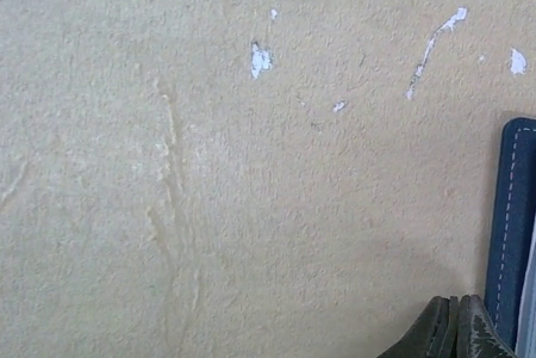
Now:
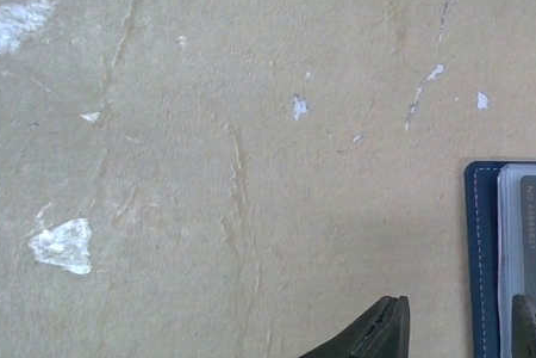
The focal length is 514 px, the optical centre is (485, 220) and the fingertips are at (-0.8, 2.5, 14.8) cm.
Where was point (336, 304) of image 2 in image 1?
[301, 328]
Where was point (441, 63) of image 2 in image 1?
[464, 6]
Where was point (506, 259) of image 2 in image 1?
out of view
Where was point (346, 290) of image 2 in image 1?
[314, 310]
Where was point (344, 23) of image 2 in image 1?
out of view
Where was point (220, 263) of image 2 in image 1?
[146, 268]
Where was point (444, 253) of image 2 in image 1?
[449, 268]
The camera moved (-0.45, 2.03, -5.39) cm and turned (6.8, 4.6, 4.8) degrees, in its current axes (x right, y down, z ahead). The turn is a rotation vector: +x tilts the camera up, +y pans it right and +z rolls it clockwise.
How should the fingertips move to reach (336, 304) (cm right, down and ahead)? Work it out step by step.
Match in image 1: (301, 328)
Lens distortion: small
Corrected for the turn = (301, 328) rotated by (-6.8, -4.6, -4.8) degrees = (259, 417)
Disparity in y = 417 - 304 = 113 px
Pixels from centre = 417 - 220 = 197 px
Depth = (focal length * move down - pixels from centre * move ahead) / disparity = (514 * 2.03 - 197 * (-5.39)) / 113 = (1043.42 - (-1061.83)) / 113 = 2105.25 / 113 = 18.6 cm
Right of the camera = (x - centre x) * depth / focal length = (336 - 485) * 18.6 / 514 = -5.4 cm
Down from the camera = (y - centre y) * depth / focal length = (304 - 220) * 18.6 / 514 = 3.0 cm
Offset = (right, down, depth) - fingertips = (-5.4, 3.0, 18.6) - (-0.8, 2.5, 14.8) = (-4.6, 0.5, 3.8) cm
Is that point where the fingertips would close? no
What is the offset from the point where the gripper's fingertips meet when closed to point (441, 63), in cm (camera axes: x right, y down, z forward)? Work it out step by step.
Match in image 1: (464, 6)
Lens distortion: small
Corrected for the turn = (464, 6) rotated by (-6.8, -4.6, -4.8) degrees = (409, 77)
Disparity in x = 409 - 441 = -32 px
Pixels from centre = 409 - 485 = -76 px
Depth = (focal length * move right - pixels from centre * move ahead) / disparity = (514 * (-0.45) - (-76) * (-5.39)) / (-32) = (-231.3 - 409.64) / (-32) = -640.94 / (-32) = 20.0 cm
Right of the camera = (x - centre x) * depth / focal length = (441 - 485) * 20.0 / 514 = -1.7 cm
Down from the camera = (y - centre y) * depth / focal length = (63 - 220) * 20.0 / 514 = -6.1 cm
Offset = (right, down, depth) - fingertips = (-1.7, -6.1, 20.0) - (-0.8, 2.5, 14.8) = (-0.9, -8.6, 5.2) cm
Is that point where the fingertips would close? no
